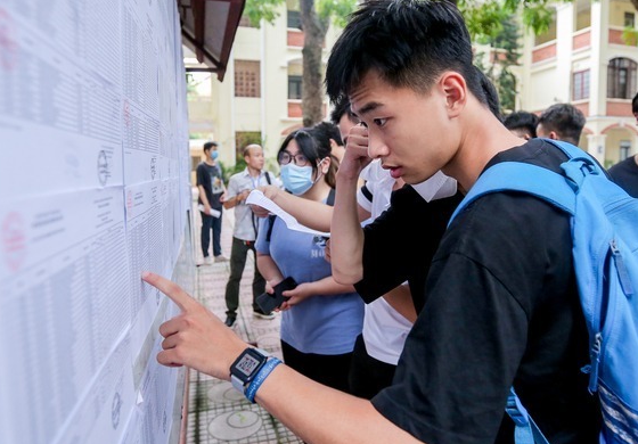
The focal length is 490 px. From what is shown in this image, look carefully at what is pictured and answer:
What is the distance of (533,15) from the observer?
678 cm

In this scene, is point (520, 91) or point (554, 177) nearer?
point (554, 177)

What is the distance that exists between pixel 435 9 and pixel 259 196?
3.40ft

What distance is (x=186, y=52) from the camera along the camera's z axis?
25.8ft

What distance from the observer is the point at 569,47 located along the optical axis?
65.1 ft

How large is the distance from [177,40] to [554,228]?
241 centimetres

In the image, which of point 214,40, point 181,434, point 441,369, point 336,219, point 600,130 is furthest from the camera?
point 600,130

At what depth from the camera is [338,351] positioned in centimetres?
234

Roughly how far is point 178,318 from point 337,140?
1.90 meters

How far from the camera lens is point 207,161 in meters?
7.21

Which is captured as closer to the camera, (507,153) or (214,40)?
(507,153)

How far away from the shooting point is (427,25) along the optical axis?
1057 mm

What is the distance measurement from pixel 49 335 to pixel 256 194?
1.40 metres

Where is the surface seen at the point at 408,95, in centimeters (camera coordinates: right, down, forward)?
(18, -26, 102)

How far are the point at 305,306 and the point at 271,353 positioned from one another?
1.77 m

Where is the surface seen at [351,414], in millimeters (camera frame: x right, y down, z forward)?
(54, 325, 827)

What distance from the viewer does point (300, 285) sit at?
233 centimetres

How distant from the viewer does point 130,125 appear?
104 cm

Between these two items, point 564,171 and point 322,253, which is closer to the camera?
point 564,171

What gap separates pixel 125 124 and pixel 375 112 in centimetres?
52

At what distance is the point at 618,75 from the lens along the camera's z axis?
1936 centimetres

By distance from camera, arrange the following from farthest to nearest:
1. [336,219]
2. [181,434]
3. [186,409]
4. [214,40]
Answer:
[214,40] > [186,409] > [181,434] > [336,219]

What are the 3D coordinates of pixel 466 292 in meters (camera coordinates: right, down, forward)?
(0.23, 0.11, 0.80)
